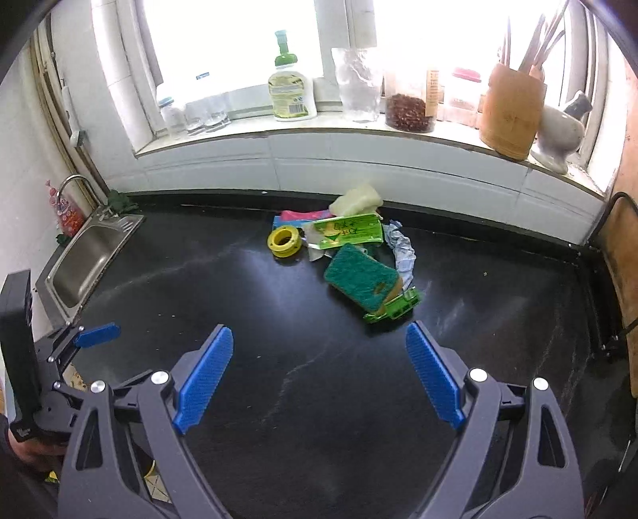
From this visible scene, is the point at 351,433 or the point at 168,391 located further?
the point at 351,433

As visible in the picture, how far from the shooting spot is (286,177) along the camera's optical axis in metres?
0.440

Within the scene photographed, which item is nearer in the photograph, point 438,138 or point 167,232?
point 438,138

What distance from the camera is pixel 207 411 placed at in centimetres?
25.7

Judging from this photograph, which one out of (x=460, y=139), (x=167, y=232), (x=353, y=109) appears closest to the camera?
(x=460, y=139)

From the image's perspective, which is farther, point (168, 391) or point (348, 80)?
point (348, 80)

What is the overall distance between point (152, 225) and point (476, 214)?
2.440 ft

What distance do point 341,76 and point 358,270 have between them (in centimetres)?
29.6

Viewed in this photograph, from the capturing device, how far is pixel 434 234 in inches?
15.94

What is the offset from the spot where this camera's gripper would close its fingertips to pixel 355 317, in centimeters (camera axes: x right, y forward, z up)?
(4.7, 19.8, -4.0)

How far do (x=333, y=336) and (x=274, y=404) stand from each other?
0.391 ft

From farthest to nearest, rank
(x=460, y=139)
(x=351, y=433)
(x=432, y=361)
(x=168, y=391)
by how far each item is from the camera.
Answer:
(x=460, y=139), (x=351, y=433), (x=432, y=361), (x=168, y=391)

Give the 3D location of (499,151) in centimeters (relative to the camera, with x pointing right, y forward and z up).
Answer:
(26.7, 26.4, 16.5)

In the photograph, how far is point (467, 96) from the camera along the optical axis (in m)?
0.263

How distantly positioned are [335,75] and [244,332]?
1.434 feet

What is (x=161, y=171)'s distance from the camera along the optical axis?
507mm

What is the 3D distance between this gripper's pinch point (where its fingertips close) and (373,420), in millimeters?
194

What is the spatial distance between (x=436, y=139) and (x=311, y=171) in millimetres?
221

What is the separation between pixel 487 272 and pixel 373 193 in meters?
0.235

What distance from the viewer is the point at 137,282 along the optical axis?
0.413m

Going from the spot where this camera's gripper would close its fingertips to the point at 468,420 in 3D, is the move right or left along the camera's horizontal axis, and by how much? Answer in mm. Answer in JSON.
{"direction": "right", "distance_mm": 43}

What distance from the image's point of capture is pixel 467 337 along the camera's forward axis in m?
0.282

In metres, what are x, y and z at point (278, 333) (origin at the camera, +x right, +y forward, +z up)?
(-0.058, 0.324, -0.098)

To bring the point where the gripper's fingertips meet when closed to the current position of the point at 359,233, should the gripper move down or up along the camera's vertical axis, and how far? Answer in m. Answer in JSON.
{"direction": "up", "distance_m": 0.080}

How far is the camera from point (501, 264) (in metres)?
0.346

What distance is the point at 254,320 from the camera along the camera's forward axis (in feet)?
1.115

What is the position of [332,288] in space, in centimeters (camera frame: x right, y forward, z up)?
(1.8, 36.0, -3.9)
